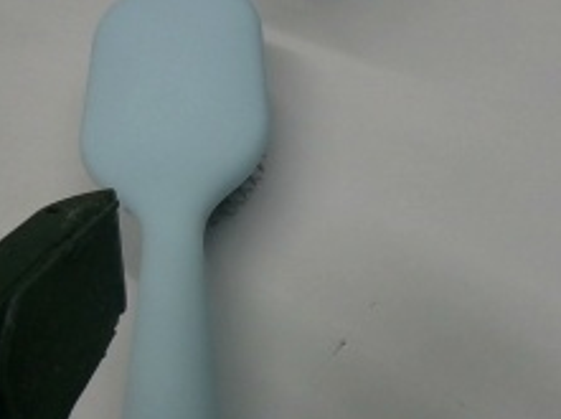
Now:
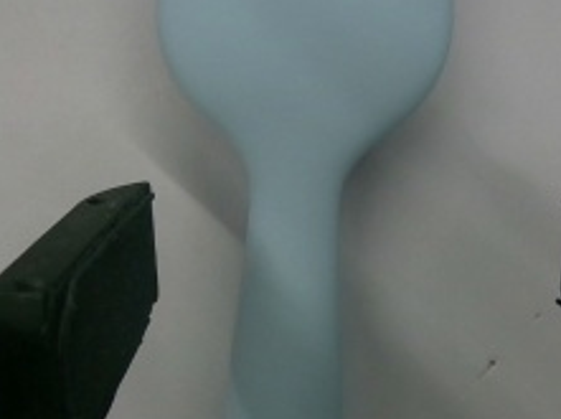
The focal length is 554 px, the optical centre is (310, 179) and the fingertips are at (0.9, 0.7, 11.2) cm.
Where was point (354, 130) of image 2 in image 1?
[207, 186]
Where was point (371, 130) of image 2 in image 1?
[221, 183]
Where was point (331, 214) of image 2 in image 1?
[196, 244]
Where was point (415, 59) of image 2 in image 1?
[246, 135]
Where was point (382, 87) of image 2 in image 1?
[224, 157]
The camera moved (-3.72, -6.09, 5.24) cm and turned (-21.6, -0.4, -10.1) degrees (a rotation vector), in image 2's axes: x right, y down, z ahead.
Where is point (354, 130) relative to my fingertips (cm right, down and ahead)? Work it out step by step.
Same point in image 1: (207, 186)
Lens distortion: small
Corrected for the turn = (207, 186) rotated by (21.6, 0.4, 10.1) degrees = (223, -51)
Shift in y = -51 - 130 = -181 px
Pixels from centre = -51 - 179 = -230 px
Depth = (focal length × move down - pixels from centre × move ahead) / shift = (554 × (-6.09) - (-230) × 5.24) / (-181) = (-3373.86 - (-1205.2)) / (-181) = -2168.66 / (-181) = 12.0 cm
Right of the camera = (x - centre x) × depth / focal length = (354 - 310) × 12.0 / 554 = 1.0 cm
Down from the camera = (y - centre y) × depth / focal length = (130 - 179) × 12.0 / 554 = -1.1 cm
Offset = (right, down, depth) - fingertips = (1.0, -1.1, 12.0) - (0.9, 0.7, 11.2) = (0.1, -1.8, 0.8) cm
Between the fingers? maybe
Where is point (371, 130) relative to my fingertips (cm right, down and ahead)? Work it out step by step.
Same point in image 1: (221, 183)
Lens distortion: small
Corrected for the turn = (221, 183) rotated by (21.6, 0.4, 10.1) degrees = (238, -52)
Shift in y = -52 - 130 = -182 px
Pixels from centre = -52 - 179 = -231 px
Depth = (focal length × move down - pixels from centre × move ahead) / shift = (554 × (-6.09) - (-231) × 5.24) / (-182) = (-3373.86 - (-1210.44)) / (-182) = -2163.42 / (-182) = 11.9 cm
Right of the camera = (x - centre x) × depth / focal length = (371 - 310) × 11.9 / 554 = 1.3 cm
Down from the camera = (y - centre y) × depth / focal length = (130 - 179) × 11.9 / 554 = -1.1 cm
Offset = (right, down, depth) - fingertips = (1.3, -1.1, 11.9) - (0.9, 0.7, 11.2) = (0.4, -1.8, 0.7) cm
Between the fingers? maybe
